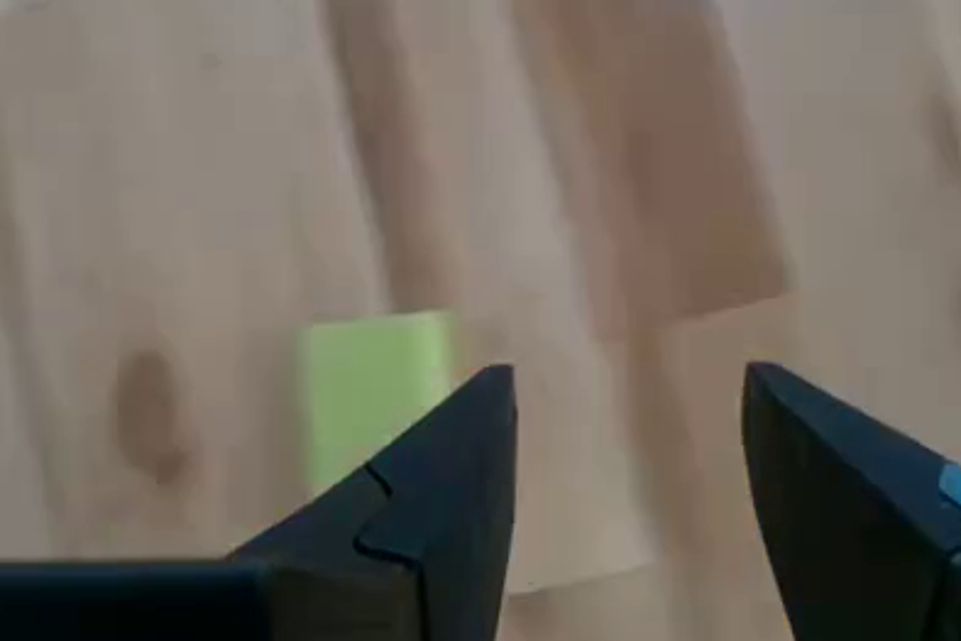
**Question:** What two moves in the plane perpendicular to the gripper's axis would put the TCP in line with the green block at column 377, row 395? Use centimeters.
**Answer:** 4.8 left / 2.9 down

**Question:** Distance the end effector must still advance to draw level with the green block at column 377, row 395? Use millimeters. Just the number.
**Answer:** 50

